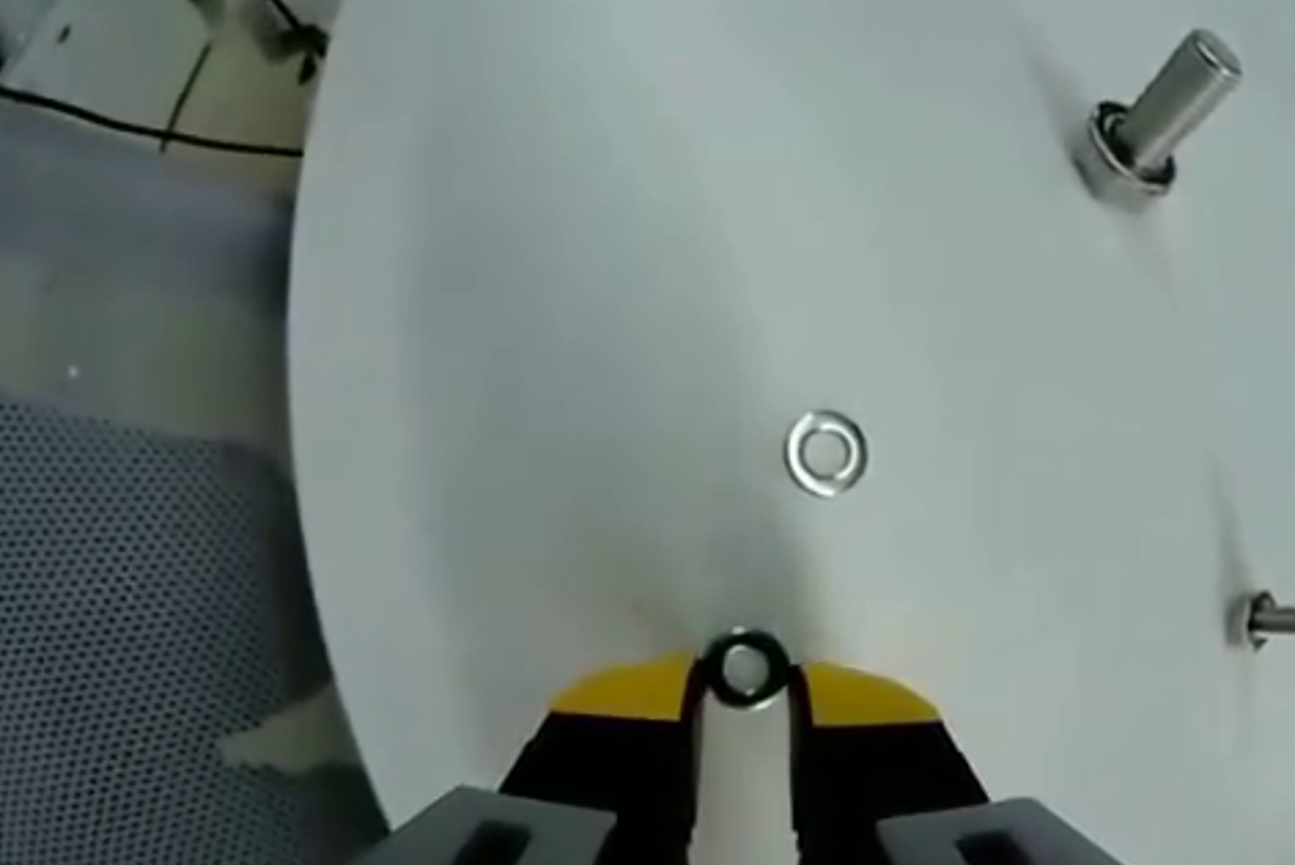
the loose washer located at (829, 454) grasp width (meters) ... 0.02
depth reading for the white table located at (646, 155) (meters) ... 0.15
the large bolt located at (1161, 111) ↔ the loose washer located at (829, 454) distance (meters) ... 0.14
